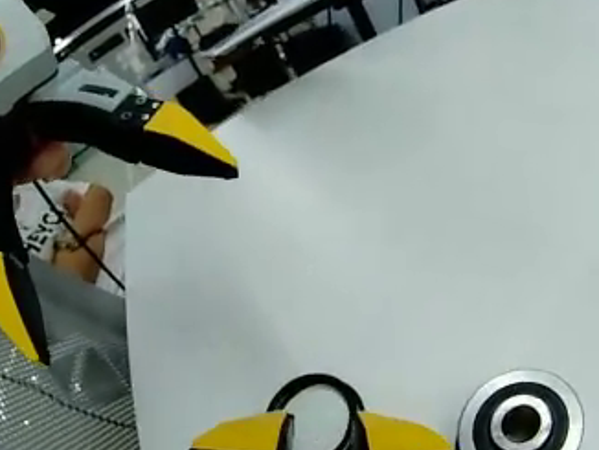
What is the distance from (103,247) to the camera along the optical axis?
2.647ft

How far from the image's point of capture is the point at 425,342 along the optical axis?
157 mm

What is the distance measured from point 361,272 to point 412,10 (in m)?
1.88

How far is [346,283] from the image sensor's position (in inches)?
8.14

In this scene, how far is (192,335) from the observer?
0.23m

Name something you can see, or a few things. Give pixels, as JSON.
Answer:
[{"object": "rubber ring", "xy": [316, 417]}]

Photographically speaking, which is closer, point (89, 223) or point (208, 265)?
point (208, 265)

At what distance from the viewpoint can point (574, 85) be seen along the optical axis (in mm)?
249

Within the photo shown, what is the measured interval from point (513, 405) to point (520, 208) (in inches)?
4.78

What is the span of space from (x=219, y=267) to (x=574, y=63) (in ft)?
1.19

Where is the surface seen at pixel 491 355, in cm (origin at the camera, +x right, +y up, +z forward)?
(7.7, -5.3, 13.7)

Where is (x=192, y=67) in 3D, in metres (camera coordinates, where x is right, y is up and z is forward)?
(-0.935, 1.345, 3.050)

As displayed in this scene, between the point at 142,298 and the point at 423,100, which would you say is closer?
the point at 142,298

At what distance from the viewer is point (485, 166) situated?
0.742 feet

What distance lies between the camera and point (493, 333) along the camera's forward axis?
14.4cm

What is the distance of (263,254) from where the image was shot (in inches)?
10.26

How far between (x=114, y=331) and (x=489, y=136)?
319 mm

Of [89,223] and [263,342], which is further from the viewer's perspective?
[89,223]
